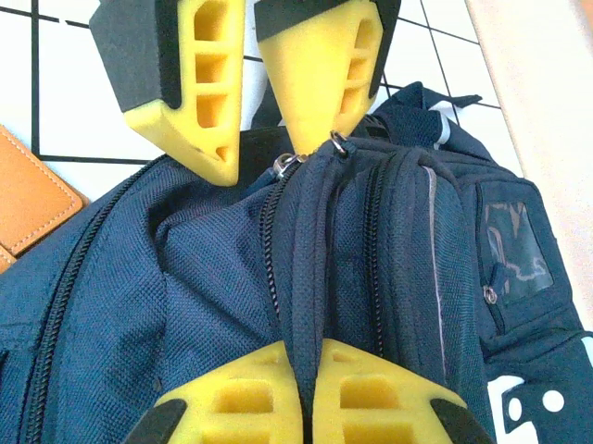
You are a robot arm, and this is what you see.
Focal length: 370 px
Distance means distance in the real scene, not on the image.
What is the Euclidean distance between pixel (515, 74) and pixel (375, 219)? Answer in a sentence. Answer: The distance is about 51.4 cm.
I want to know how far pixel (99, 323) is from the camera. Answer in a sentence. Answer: It's 9.9 cm away.
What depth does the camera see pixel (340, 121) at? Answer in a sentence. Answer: Its depth is about 14.5 cm.
